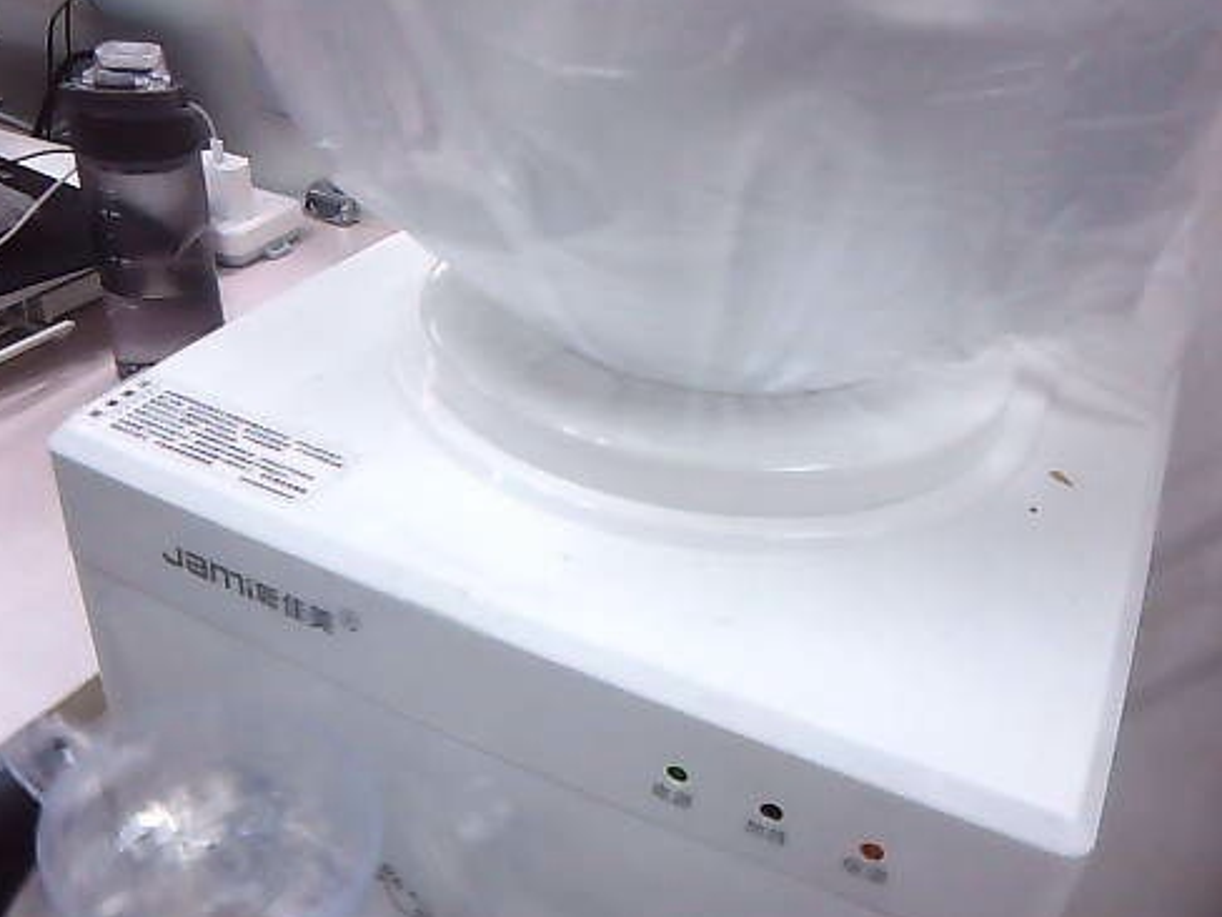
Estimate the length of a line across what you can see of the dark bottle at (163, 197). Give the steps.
Physical span: about 6.6 cm
Endpoints: (91, 213), (206, 189)
Span in pixels = sqrt((206 - 91)^2 + (213 - 189)^2) = 117 px
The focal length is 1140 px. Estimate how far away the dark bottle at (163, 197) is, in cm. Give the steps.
Depth = focal length * physical span / span in pixels = 1140 * 6.6 / 117 = 64.3 cm
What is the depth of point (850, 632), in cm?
28.5
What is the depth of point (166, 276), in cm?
69.0
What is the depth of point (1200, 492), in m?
0.491
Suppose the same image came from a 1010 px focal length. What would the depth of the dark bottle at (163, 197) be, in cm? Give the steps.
Depth = focal length * physical span / span in pixels = 1010 * 6.6 / 117 = 57.0 cm
